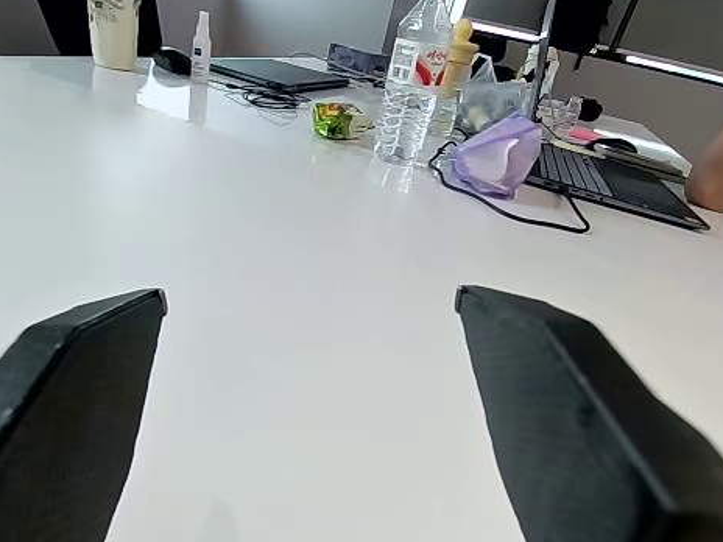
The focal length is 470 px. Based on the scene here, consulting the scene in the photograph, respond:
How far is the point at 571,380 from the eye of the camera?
0.07 m

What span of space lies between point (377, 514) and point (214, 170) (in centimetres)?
38.1

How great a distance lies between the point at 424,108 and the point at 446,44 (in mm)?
78

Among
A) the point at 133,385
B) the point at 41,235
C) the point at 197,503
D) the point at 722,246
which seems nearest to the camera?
the point at 133,385

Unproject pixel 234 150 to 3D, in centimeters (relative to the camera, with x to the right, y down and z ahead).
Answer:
(-15.1, -14.3, 54.8)

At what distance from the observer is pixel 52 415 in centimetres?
5.9

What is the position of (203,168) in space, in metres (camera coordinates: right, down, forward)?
(-0.162, -0.105, 0.471)

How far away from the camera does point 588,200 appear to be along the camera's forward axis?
692mm

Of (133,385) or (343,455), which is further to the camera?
(343,455)

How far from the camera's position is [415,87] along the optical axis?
61.1cm

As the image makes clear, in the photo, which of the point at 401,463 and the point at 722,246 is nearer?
the point at 401,463

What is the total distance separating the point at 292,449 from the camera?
20.8 centimetres

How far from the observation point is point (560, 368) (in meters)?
0.07

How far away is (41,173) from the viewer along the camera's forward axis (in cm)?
37.8

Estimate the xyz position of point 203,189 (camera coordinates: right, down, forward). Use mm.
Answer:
(-147, -76, 428)

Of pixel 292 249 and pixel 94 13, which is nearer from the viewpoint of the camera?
pixel 292 249

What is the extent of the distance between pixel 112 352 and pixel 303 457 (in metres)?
0.15

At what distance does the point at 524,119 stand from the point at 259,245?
408 mm

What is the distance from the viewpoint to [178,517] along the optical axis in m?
0.17

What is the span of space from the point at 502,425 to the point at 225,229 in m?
0.32

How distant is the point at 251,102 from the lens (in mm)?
776

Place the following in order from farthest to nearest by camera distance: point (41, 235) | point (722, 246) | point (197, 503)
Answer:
point (722, 246) → point (41, 235) → point (197, 503)

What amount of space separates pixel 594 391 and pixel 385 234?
377 mm
